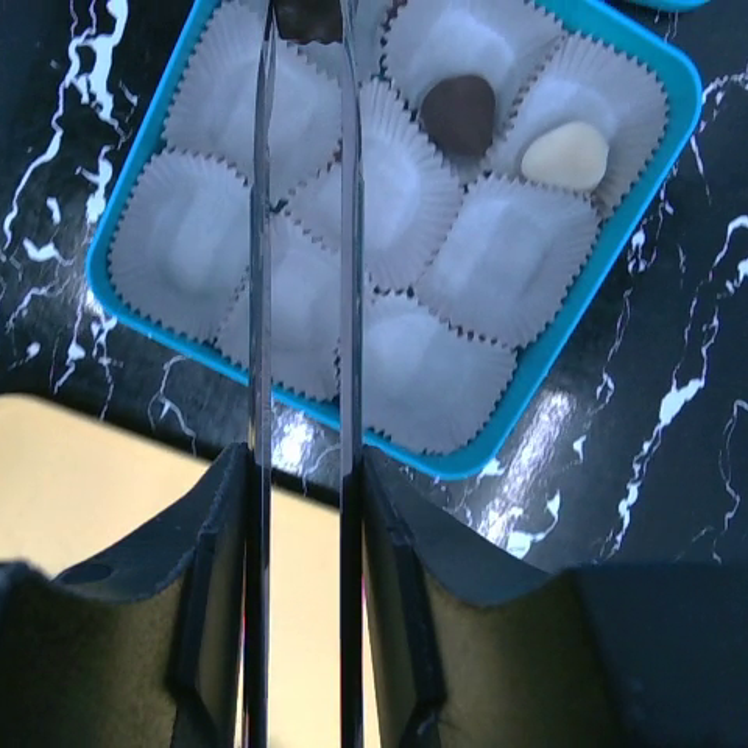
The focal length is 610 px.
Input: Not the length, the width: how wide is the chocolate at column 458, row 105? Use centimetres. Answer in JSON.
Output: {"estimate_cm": 3.2}
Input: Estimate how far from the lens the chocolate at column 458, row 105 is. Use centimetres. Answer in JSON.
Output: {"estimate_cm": 25.5}
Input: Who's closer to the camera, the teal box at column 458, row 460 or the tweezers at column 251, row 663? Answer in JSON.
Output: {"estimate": "tweezers"}
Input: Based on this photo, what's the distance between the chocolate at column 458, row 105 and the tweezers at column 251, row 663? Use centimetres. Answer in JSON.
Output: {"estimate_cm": 23.2}
